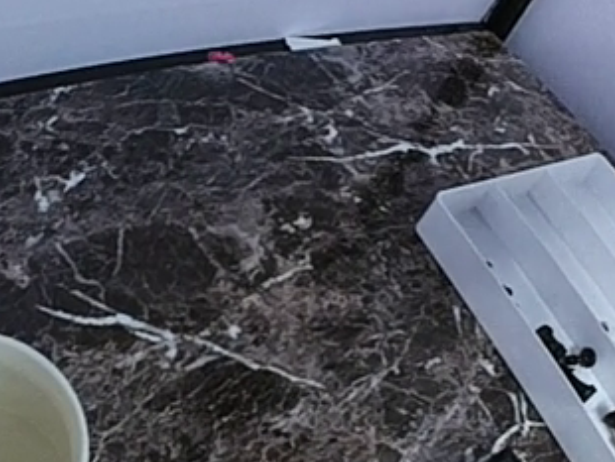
point (512, 88) camera depth (millimeters) ... 734
point (473, 141) observed depth (millimeters) ... 626
point (395, 231) observed depth (millimeters) ... 506
sensor-to-point (183, 2) distance (millimeters) ... 528
